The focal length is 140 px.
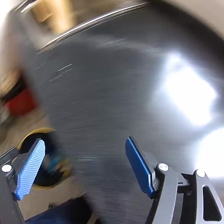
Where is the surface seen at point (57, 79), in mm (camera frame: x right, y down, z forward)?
(-118, -71, 281)

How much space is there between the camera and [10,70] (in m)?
0.89

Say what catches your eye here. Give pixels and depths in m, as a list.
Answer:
- bin (35, 133): 0.511 m
- dark counter (119, 92): 0.263 m

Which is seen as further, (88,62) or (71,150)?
(88,62)

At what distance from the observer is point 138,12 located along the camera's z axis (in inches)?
14.81

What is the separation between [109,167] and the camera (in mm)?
213

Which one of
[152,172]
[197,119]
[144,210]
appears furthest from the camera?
[197,119]

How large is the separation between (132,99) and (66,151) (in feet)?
0.49

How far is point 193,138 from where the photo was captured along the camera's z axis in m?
0.22

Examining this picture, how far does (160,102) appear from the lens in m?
0.25

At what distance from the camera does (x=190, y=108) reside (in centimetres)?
24.6

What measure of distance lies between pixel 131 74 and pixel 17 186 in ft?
0.88

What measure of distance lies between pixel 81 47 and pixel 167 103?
240 mm

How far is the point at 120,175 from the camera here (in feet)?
0.68

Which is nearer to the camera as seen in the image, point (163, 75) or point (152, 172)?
point (152, 172)

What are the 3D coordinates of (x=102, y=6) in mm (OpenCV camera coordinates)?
(-18, -397, 414)

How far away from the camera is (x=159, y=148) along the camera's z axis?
22.2 cm

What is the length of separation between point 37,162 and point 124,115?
0.580 feet
